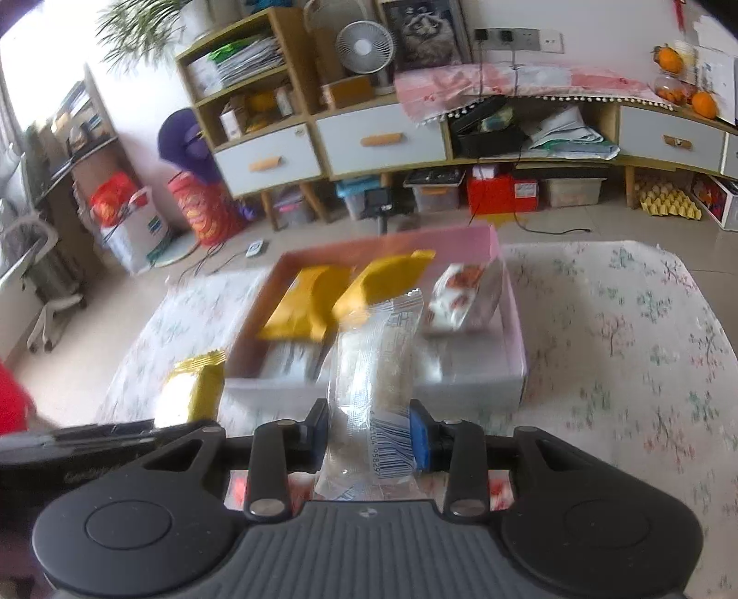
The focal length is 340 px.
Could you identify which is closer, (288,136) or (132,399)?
(132,399)

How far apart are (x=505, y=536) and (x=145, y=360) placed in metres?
0.494

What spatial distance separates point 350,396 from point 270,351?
20.8 centimetres

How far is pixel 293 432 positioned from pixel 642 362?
0.971ft

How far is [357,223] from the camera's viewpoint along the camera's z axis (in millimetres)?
1151

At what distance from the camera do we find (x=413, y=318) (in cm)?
16.0

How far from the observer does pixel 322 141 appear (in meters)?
0.926

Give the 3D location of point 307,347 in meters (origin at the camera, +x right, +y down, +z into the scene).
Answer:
(-0.058, 0.020, 0.314)

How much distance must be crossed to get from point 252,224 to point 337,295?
1.186 m

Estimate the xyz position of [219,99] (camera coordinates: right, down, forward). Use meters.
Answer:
(-0.514, -0.772, 0.901)

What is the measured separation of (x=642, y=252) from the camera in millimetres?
319

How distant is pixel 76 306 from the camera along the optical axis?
57.05 inches

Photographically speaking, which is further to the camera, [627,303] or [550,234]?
[550,234]

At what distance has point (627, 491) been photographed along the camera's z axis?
50mm

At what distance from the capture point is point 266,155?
38.62 inches

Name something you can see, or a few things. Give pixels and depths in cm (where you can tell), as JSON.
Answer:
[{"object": "clear plastic snack packet", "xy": [374, 369]}, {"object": "box", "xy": [514, 323], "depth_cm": 24.3}]

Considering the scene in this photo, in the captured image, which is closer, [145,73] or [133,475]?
[133,475]

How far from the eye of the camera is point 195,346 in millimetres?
398
